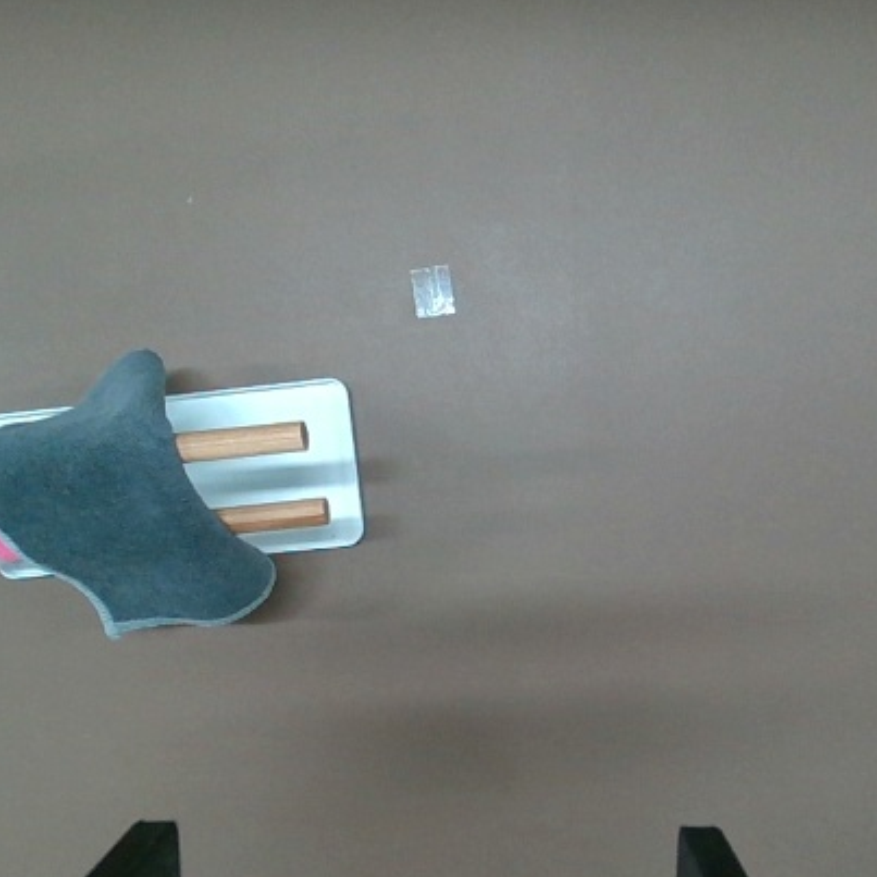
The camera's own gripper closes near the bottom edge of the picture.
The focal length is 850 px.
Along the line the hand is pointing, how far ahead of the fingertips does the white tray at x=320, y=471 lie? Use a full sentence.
The forward offset of the white tray at x=320, y=471 from the gripper's fingertips along the gripper's axis is 0.381 meters.
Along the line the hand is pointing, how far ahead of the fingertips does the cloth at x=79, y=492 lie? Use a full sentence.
The forward offset of the cloth at x=79, y=492 from the gripper's fingertips along the gripper's axis is 0.253 meters.
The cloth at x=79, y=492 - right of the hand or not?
No
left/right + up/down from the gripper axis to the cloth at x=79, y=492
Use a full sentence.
In the gripper's own frame, pointing the fingers straight at the cloth at x=79, y=492 calls for a shift of 0.189 meters to the left and 0.055 meters up.
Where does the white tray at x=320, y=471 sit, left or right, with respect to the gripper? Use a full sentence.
To bring the tool in line with the white tray at x=320, y=471, nudge it left.
